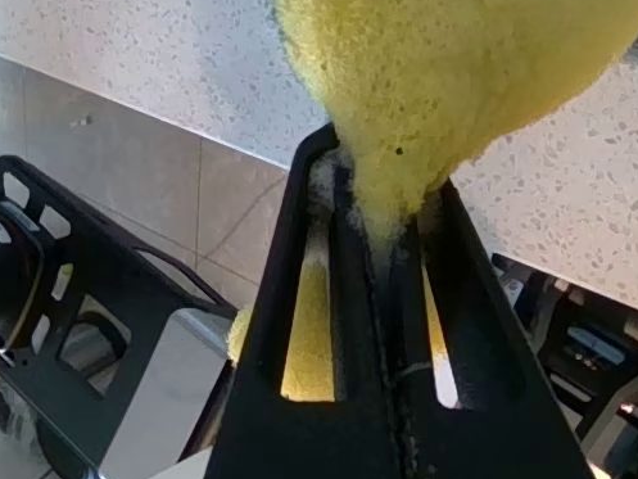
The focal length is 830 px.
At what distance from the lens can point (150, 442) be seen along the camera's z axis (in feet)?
1.828

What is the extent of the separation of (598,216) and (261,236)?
1.366 meters

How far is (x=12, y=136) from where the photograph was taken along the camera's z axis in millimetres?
2116

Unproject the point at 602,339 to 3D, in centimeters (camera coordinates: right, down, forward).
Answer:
(35.5, 12.5, 106.3)

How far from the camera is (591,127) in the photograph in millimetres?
333

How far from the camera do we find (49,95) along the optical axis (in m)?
1.971

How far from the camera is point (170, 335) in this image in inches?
21.64

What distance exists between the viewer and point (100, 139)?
191.6cm

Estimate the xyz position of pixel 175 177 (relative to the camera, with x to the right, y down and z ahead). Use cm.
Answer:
(-31.9, -13.6, 180.3)

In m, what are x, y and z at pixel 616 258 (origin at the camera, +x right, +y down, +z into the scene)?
(0.122, 0.008, 0.346)

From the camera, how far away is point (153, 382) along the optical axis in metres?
0.556

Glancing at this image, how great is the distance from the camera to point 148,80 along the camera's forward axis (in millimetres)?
478

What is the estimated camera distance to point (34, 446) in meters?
1.969
